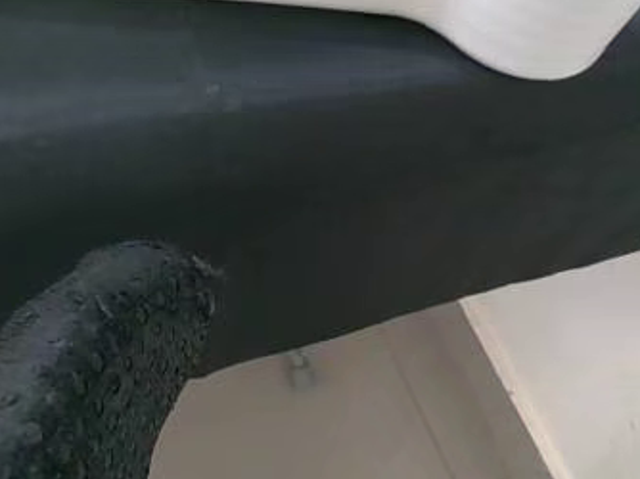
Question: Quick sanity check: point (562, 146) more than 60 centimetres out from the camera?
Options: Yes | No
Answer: No

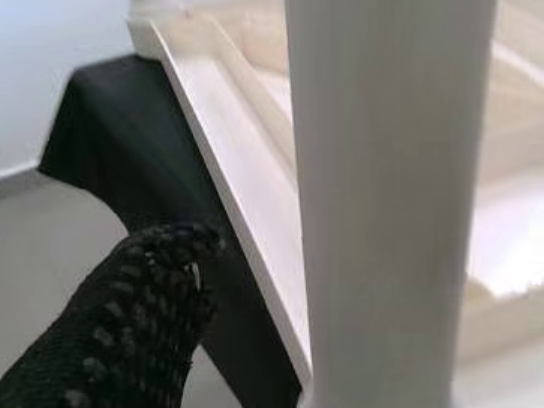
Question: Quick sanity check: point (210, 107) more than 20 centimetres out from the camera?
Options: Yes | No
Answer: Yes

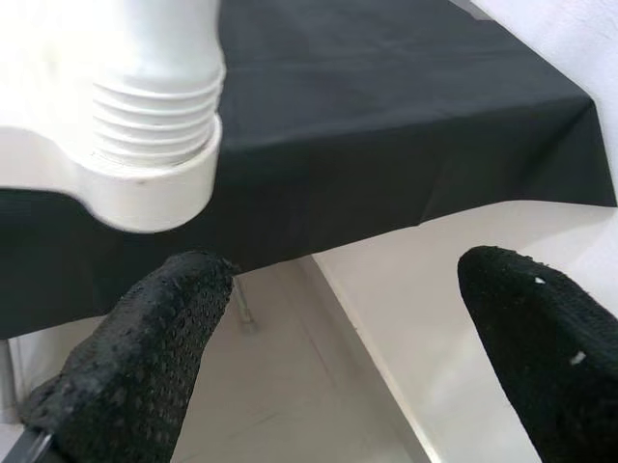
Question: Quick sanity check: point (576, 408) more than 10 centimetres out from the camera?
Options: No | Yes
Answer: No

